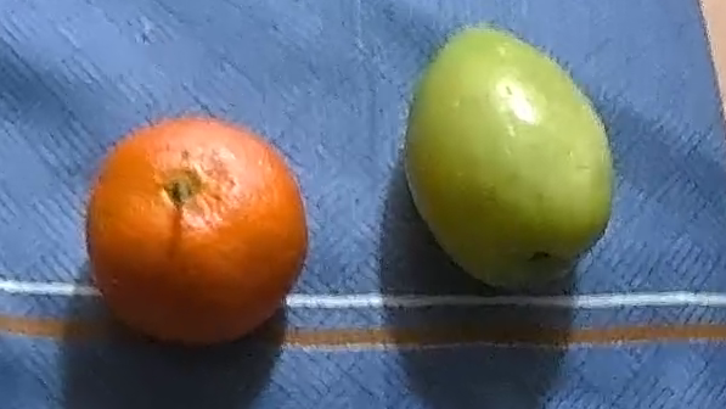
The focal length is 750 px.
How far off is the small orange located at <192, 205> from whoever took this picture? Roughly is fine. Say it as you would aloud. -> One hundred fifteen millimetres.
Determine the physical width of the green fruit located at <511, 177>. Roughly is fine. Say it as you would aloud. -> Forty-four millimetres.
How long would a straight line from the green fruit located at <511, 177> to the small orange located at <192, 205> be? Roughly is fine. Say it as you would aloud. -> Fifty-three millimetres.
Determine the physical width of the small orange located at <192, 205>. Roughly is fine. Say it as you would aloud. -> Thirty-seven millimetres.
